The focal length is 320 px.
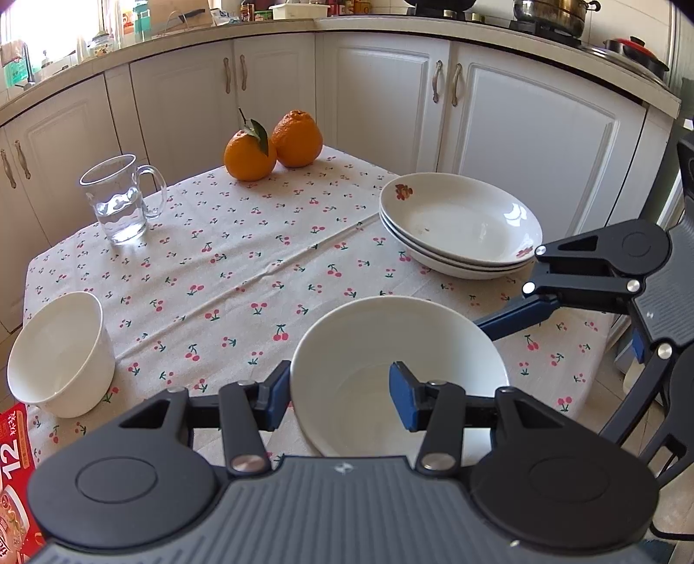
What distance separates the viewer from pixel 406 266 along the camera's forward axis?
316 mm

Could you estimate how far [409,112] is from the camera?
95.0 centimetres

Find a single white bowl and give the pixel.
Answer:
[61,352]

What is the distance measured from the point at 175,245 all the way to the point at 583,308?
382 millimetres

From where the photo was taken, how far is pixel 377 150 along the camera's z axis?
115.3 centimetres

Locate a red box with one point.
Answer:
(15,456)

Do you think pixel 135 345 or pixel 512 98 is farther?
pixel 512 98

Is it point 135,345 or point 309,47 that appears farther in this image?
point 309,47

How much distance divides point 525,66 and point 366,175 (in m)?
0.62

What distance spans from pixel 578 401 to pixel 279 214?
37.1cm

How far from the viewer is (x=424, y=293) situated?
289mm

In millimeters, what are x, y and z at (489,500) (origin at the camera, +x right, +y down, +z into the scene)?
(25, 36, 43)

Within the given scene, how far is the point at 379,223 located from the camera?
370 millimetres

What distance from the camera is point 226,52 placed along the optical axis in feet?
2.77

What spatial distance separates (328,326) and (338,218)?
0.23 meters

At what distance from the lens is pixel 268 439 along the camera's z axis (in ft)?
0.62

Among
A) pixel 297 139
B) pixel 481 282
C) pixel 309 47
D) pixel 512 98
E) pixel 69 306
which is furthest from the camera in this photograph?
pixel 309 47

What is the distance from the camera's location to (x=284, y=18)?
0.91 meters

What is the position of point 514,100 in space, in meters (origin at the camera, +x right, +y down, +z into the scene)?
(0.467, -0.522, 0.680)
